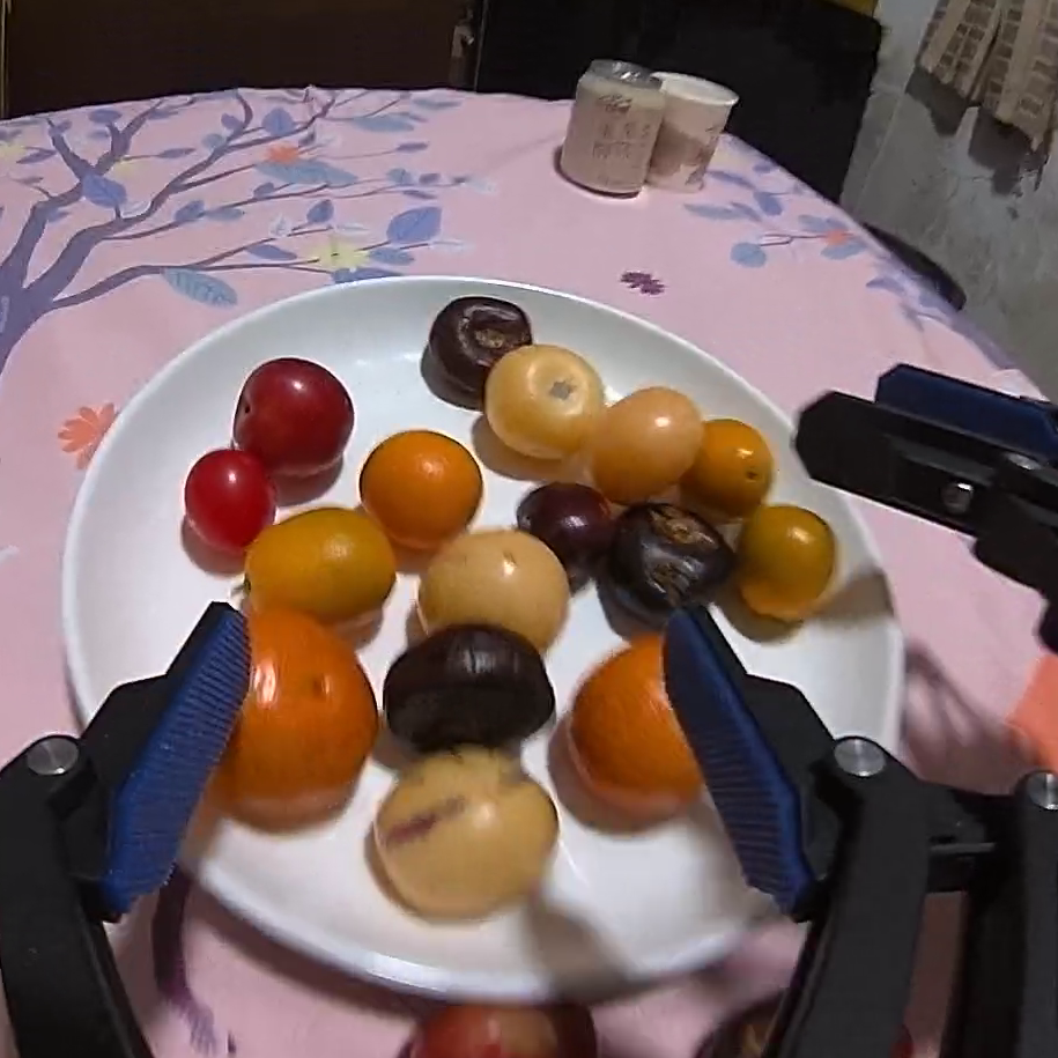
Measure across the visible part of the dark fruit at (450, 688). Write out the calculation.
Real size ≈ 3.9 cm
Edges: (383, 693), (548, 681)
Size in the image = √((548 − 383)² + (693 − 681)²) = 165 px
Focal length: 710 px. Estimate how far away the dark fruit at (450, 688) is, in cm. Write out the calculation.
Depth = focal length × real size ÷ size in the image = 710 × 3.9 ÷ 165 = 16.8 cm
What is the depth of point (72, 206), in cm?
37.0
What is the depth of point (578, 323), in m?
0.293
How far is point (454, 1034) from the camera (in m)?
0.103
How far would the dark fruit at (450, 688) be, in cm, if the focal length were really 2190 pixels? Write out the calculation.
Depth = focal length × real size ÷ size in the image = 2190 × 3.9 ÷ 165 = 51.8 cm
